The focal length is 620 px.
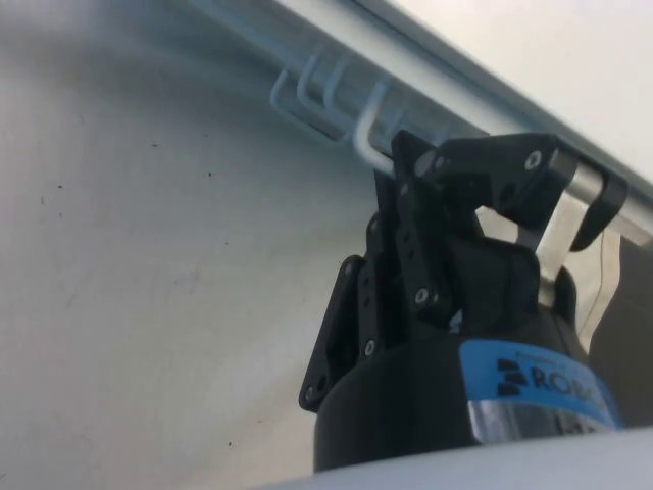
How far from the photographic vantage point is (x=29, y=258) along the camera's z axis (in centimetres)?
48.9

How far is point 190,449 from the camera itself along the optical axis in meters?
0.57

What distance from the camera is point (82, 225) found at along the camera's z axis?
0.49m

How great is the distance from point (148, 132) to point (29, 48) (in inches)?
3.86

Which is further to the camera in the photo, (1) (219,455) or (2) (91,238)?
(1) (219,455)

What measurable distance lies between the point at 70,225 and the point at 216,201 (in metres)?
0.11

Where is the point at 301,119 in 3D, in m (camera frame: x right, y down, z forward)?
(-0.022, -0.109, 0.497)

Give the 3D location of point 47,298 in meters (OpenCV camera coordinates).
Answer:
(-0.225, 0.034, 0.501)

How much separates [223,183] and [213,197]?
14mm

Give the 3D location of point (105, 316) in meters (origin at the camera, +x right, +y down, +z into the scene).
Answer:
(-0.185, 0.050, 0.515)

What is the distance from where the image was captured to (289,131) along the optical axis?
0.51 metres

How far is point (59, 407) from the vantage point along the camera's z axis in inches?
20.81

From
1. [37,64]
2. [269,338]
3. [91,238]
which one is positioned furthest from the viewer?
[269,338]

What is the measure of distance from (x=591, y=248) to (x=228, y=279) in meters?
0.35

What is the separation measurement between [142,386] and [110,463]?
0.08 m

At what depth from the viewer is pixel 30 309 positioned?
50.0 centimetres

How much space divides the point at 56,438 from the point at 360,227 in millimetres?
318

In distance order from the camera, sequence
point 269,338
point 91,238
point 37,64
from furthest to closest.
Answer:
1. point 269,338
2. point 91,238
3. point 37,64

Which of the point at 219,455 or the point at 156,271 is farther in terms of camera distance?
the point at 219,455

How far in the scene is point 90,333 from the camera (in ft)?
1.70

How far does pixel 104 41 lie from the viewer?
1.501 feet

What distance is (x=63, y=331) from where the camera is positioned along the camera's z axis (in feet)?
1.68
